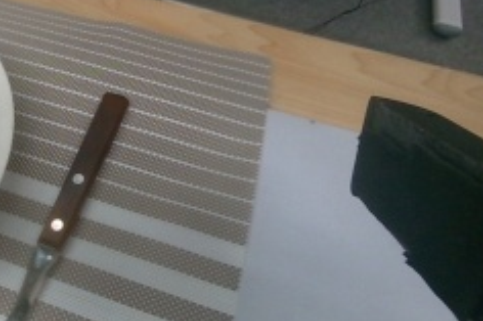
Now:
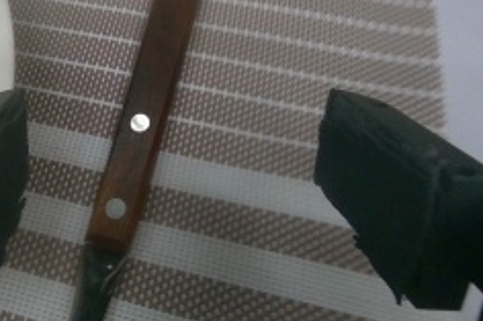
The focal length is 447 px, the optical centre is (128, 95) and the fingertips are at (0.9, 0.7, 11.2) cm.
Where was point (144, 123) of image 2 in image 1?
[80, 179]
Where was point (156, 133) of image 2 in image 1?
[87, 186]
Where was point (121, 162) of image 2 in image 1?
[64, 199]
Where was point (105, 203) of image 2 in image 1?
[51, 221]
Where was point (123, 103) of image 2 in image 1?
[71, 167]
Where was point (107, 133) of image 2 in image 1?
[59, 184]
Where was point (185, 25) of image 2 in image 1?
[115, 124]
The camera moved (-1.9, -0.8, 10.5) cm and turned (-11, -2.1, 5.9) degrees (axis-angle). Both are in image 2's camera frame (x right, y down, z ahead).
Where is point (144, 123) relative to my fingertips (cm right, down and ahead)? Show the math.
Same point in image 1: (80, 179)
Lens distortion: small
Without the rotation = (80, 179) rotated by (11, 2.1, -5.9) degrees = (102, 96)
Disparity in x = 102 - 144 = -42 px
Pixels from centre = 102 - 128 = -26 px
Depth = (focal length * move right - pixels from centre * move ahead) / disparity = (447 * (-1.9) - (-26) * 10.5) / (-42) = (-849.3 - (-273)) / (-42) = -576.3 / (-42) = 13.7 cm
Right of the camera = (x - centre x) * depth / focal length = (144 - 128) * 13.7 / 447 = 0.5 cm
Down from the camera = (y - centre y) * depth / focal length = (123 - 95) * 13.7 / 447 = 0.9 cm
Offset = (right, down, depth) - fingertips = (0.5, 0.9, 13.7) - (0.9, 0.7, 11.2) = (-0.4, 0.2, 2.5) cm
Between the fingers? no
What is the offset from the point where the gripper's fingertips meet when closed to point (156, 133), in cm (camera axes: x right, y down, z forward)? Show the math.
Same point in image 1: (87, 186)
Lens distortion: small
Without the rotation = (87, 186) rotated by (11, 2.1, -5.9) degrees = (109, 102)
Disparity in x = 109 - 156 = -47 px
Pixels from centre = 109 - 128 = -19 px
Depth = (focal length * move right - pixels from centre * move ahead) / disparity = (447 * (-1.9) - (-19) * 10.5) / (-47) = (-849.3 - (-199.5)) / (-47) = -649.8 / (-47) = 13.8 cm
Right of the camera = (x - centre x) * depth / focal length = (156 - 128) * 13.8 / 447 = 0.9 cm
Down from the camera = (y - centre y) * depth / focal length = (133 - 95) * 13.8 / 447 = 1.2 cm
Offset = (right, down, depth) - fingertips = (0.9, 1.2, 13.8) - (0.9, 0.7, 11.2) = (0.0, 0.5, 2.6) cm
Between the fingers? no
